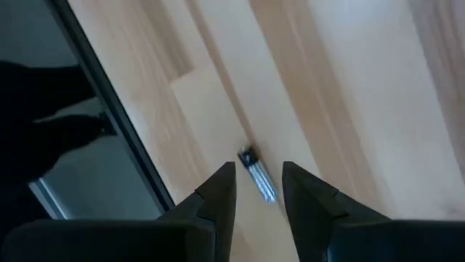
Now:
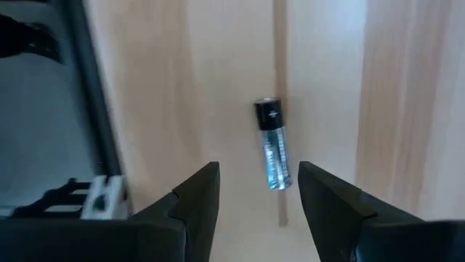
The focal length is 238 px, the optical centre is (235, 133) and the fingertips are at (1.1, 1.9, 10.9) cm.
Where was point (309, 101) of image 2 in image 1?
[271, 141]
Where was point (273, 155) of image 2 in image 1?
[260, 182]
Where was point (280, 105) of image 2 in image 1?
[253, 150]
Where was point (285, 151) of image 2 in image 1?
[267, 177]
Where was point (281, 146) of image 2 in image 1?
[264, 175]
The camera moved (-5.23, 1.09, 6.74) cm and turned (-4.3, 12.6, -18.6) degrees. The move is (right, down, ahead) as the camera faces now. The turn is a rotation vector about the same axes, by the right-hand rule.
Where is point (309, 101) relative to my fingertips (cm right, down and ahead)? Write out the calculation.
In image 1: (271, 141)
Lens distortion: small
With the camera's turn undone = (271, 141) rotated by (4.3, -12.6, 18.6) degrees = (218, 126)
Disparity in x = 218 - 309 = -91 px
Pixels from centre = 218 - 235 = -17 px
Depth = (focal length * move right - pixels from centre * move ahead) / disparity = (238 * (-5.23) - (-17) * 6.74) / (-91) = (-1244.74 - (-114.58)) / (-91) = -1130.16 / (-91) = 12.4 cm
Right of the camera = (x - centre x) * depth / focal length = (309 - 235) * 12.4 / 238 = 3.9 cm
Down from the camera = (y - centre y) * depth / focal length = (101 - 133) * 12.4 / 238 = -1.7 cm
Offset = (right, down, depth) - fingertips = (3.9, -1.7, 12.4) - (1.1, 1.9, 10.9) = (2.8, -3.6, 1.5) cm
Would the fingertips close on that exact spot? no
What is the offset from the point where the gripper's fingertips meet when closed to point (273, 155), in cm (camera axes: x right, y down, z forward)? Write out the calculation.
In image 1: (260, 182)
Lens distortion: small
With the camera's turn undone = (260, 182) rotated by (4.3, -12.6, 18.6) degrees = (194, 161)
Disparity in x = 194 - 273 = -79 px
Pixels from centre = 194 - 235 = -41 px
Depth = (focal length * move right - pixels from centre * move ahead) / disparity = (238 * (-5.23) - (-41) * 6.74) / (-79) = (-1244.74 - (-276.34)) / (-79) = -968.4 / (-79) = 12.3 cm
Right of the camera = (x - centre x) * depth / focal length = (273 - 235) * 12.3 / 238 = 2.0 cm
Down from the camera = (y - centre y) * depth / focal length = (155 - 133) * 12.3 / 238 = 1.1 cm
Offset = (right, down, depth) - fingertips = (2.0, 1.1, 12.3) - (1.1, 1.9, 10.9) = (0.9, -0.8, 1.4) cm
Would the fingertips close on that exact spot? maybe
